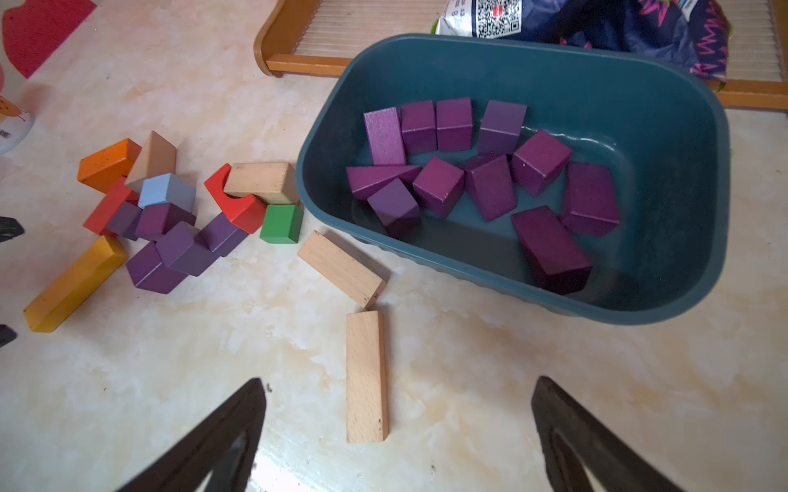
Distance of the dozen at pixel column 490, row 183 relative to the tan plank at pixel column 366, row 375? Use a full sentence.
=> Going straight from the tan plank at pixel column 366, row 375 to the dozen at pixel column 490, row 183 covers 15.6cm.
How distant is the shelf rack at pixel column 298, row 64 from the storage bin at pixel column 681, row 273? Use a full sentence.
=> The real-world distance between the storage bin at pixel column 681, row 273 and the shelf rack at pixel column 298, row 64 is approximately 35.8cm.
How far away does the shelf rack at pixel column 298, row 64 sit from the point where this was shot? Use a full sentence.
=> The shelf rack at pixel column 298, row 64 lies at roughly 30.4cm from the camera.
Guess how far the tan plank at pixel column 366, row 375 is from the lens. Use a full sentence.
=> From the lens, the tan plank at pixel column 366, row 375 is about 18.7cm away.
